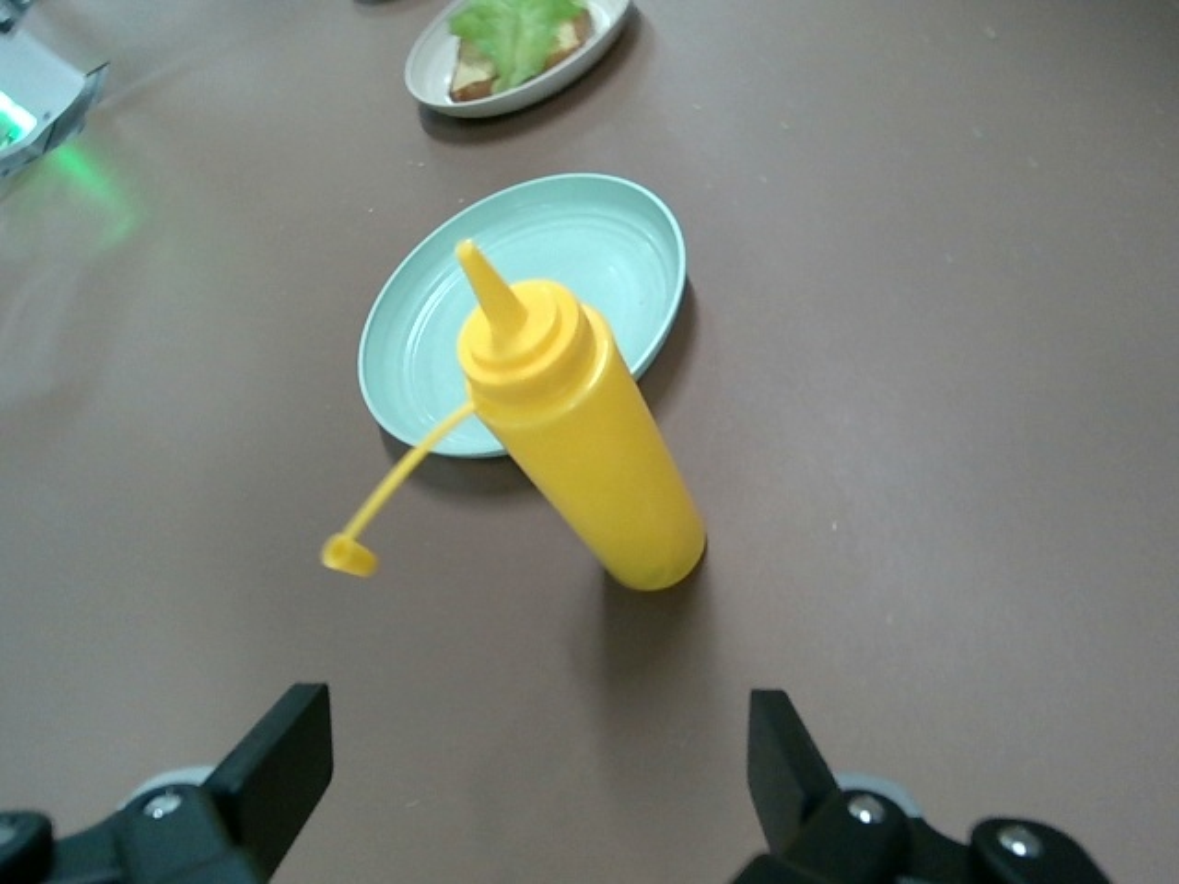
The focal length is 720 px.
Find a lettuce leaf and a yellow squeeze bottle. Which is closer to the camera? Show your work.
Lettuce leaf: pixel (513, 32), depth: about 54.0 cm
Yellow squeeze bottle: pixel (549, 385), depth: about 19.1 cm
Compare the depths: 19.1 < 54.0
Closer to the camera: yellow squeeze bottle
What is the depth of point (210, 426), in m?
0.477
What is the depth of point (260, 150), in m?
0.673
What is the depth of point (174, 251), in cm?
62.6
